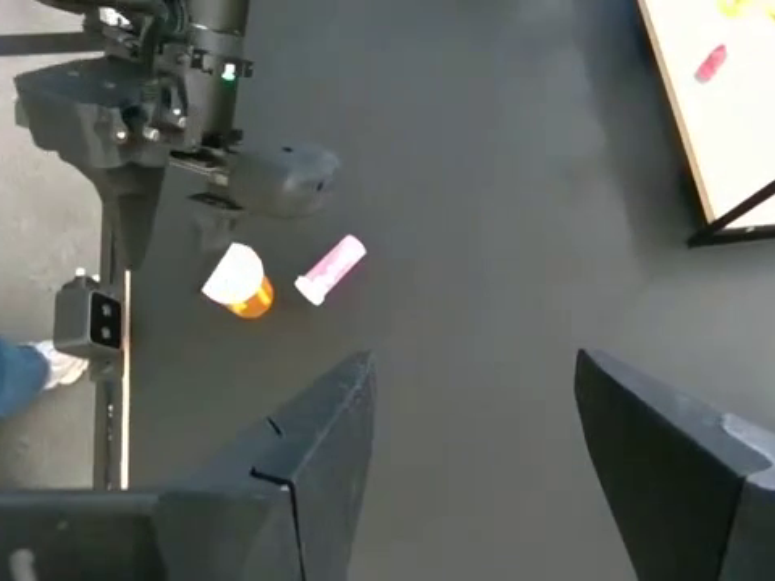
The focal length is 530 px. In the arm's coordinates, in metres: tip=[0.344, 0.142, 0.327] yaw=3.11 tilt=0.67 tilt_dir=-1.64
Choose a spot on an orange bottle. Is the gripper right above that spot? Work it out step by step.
Orange bottle: pixel (242, 284)
Going straight down, the gripper lands at: (438, 434)
Offset right in the image ≈ -0.146 m
Offset up in the image ≈ 0.102 m
Image right, in the arm's axes = (cos(yaw), sin(yaw)) = (cos(3.11), sin(3.11)) = (-1.000, 0.032)
Image up, in the arm's axes = (-sin(yaw), cos(yaw)) = (-0.032, -1.000)
Move = offset right · image right + offset up · image up = -0.146 · (-1.000, 0.032) + 0.102 · (-0.032, -1.000) = (0.143, -0.107) m
Target = tip + move = (0.344, 0.142) + (0.143, -0.107) = (0.487, 0.035) m
Distance to move = √(0.143² + (-0.107)²) = 0.179 m
Lined up (within 0.02 m)? 0.179 ≥ 0.02, so no
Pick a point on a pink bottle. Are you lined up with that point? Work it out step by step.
Pink bottle: pixel (331, 265)
Going straight down, the gripper lands at: (438, 434)
Offset right in the image ≈ -0.091 m
Offset up in the image ≈ 0.136 m
Image right, in the arm's axes = (cos(yaw), sin(yaw)) = (cos(3.11), sin(3.11)) = (-1.000, 0.032)
Image up, in the arm's axes = (-sin(yaw), cos(yaw)) = (-0.032, -1.000)
Move = offset right · image right + offset up · image up = -0.091 · (-1.000, 0.032) + 0.136 · (-0.032, -1.000) = (0.087, -0.139) m
Target = tip + move = (0.344, 0.142) + (0.087, -0.139) = (0.431, 0.003) m
Distance to move = √(0.087² + (-0.139)²) = 0.164 m
Lined up (within 0.02 m)? 0.164 ≥ 0.02, so no
